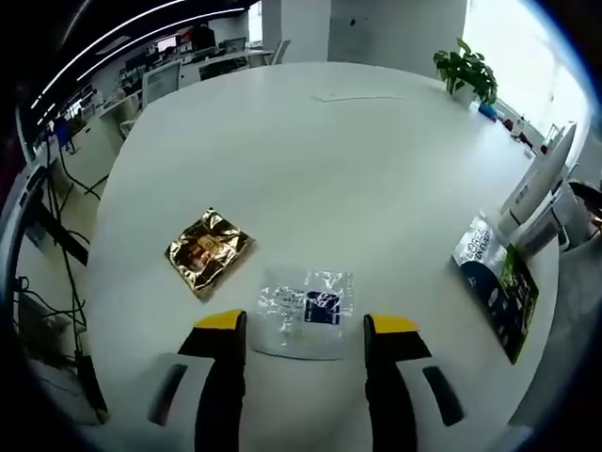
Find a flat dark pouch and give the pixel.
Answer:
(497, 282)

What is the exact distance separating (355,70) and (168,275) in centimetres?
92.9

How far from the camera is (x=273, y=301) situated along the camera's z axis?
5.04 inches

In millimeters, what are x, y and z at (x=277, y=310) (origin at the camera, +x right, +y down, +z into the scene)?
(-18, 57, 125)

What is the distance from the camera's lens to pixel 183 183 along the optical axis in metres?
0.198

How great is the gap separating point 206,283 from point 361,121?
1.031ft

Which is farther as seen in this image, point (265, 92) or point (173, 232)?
point (265, 92)

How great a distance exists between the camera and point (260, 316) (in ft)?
0.399

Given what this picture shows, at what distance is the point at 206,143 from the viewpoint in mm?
248

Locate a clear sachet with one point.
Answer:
(306,312)

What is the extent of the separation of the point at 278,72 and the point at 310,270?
0.692 meters

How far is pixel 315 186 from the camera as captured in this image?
193mm

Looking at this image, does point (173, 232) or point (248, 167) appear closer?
point (173, 232)

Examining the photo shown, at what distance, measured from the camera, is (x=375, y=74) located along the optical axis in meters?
0.620

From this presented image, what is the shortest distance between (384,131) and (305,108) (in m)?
0.144

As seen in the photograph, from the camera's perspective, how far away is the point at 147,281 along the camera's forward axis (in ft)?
0.422

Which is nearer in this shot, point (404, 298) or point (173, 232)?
point (404, 298)

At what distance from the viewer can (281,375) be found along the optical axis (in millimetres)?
99

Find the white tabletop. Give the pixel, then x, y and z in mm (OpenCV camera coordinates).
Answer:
(310, 160), at (7, -74, 218)

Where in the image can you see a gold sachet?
(207, 251)

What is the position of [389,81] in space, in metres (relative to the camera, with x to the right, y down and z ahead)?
(0.328, -0.556, 0.568)
